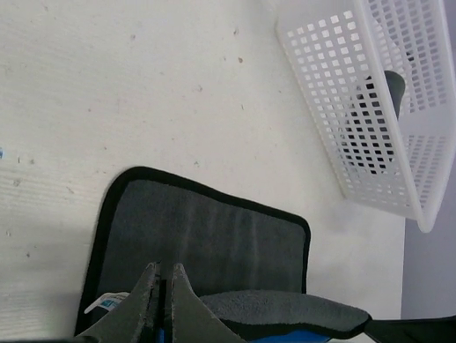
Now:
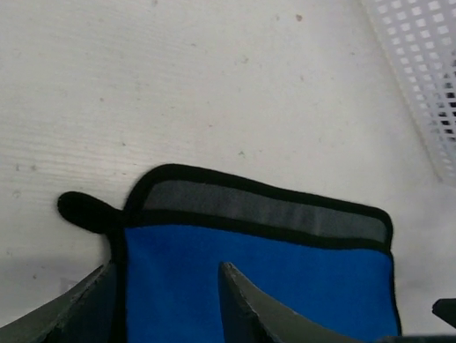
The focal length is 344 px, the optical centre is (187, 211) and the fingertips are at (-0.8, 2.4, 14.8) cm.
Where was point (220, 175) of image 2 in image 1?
[180, 179]
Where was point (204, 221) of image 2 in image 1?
[167, 216]
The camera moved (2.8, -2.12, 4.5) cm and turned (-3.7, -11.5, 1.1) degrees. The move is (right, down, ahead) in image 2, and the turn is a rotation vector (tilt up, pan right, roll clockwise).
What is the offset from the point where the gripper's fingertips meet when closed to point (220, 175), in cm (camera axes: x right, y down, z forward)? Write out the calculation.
Same point in image 1: (180, 179)
Lens distortion: small
Without the rotation = (180, 179) rotated by (3.7, 11.5, -1.1) degrees = (249, 155)
Parallax in x = 249 - 220 = 29 px
Pixels from centre = 249 - 187 = 62 px
Depth = (focal length * move right - pixels from centre * move ahead) / parallax = (344 * 2.8 - 62 * 4.5) / 29 = (963.2 - 279) / 29 = 684.2 / 29 = 23.6 cm
Right of the camera = (x - centre x) * depth / focal length = (220 - 187) * 23.6 / 344 = 2.3 cm
Down from the camera = (y - centre y) * depth / focal length = (175 - 211) * 23.6 / 344 = -2.5 cm
Offset = (right, down, depth) - fingertips = (2.3, -2.5, 23.6) - (-0.8, 2.4, 14.8) = (3.1, -4.9, 8.8) cm
If I closed now, would that point be between the fingertips? no
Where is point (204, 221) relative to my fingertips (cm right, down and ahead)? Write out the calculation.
Same point in image 1: (167, 216)
Lens distortion: small
Without the rotation = (167, 216) rotated by (3.7, 11.5, -1.1) degrees = (236, 193)
Parallax in x = 236 - 204 = 32 px
Pixels from centre = 236 - 187 = 49 px
Depth = (focal length * move right - pixels from centre * move ahead) / parallax = (344 * 2.8 - 49 * 4.5) / 32 = (963.2 - 220.5) / 32 = 742.7 / 32 = 23.2 cm
Right of the camera = (x - centre x) * depth / focal length = (204 - 187) * 23.2 / 344 = 1.1 cm
Down from the camera = (y - centre y) * depth / focal length = (221 - 211) * 23.2 / 344 = 0.7 cm
Offset = (right, down, depth) - fingertips = (1.1, 0.7, 23.2) - (-0.8, 2.4, 14.8) = (1.9, -1.7, 8.4) cm
If I closed now, would that point be between the fingertips? no
